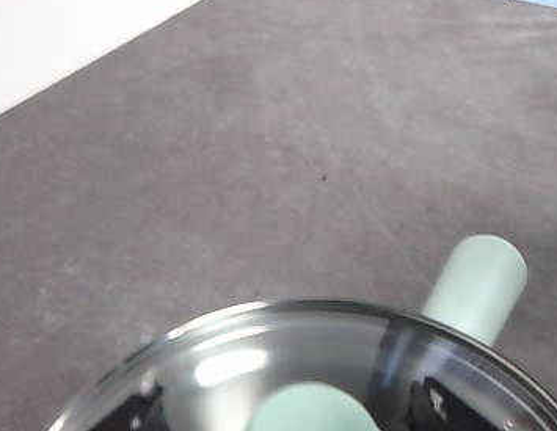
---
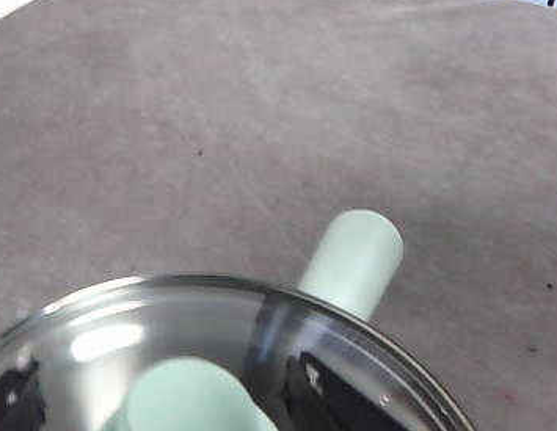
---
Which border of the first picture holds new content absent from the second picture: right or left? Left.
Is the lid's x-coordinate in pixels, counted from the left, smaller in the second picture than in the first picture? Yes.
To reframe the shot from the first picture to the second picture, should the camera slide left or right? Right.
